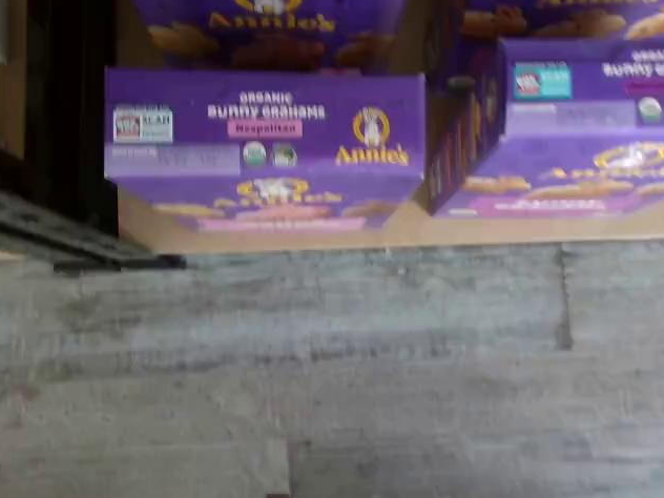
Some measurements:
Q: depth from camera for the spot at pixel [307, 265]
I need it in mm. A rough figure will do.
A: 539 millimeters
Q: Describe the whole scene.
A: Purple boxes of Annie's Organic Bunny Grahams sit on a tan surface along the top of the view, next to a dark metal frame on the left. Below them is a worn-looking gray floor with a wood-plank pattern.
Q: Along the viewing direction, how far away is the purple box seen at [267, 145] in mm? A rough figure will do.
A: 271 millimeters
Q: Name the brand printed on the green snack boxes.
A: The boxes are purple; the brand is Annie's.
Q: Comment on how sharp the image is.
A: The image is somewhat blurry, though the larger printed words can still be read.
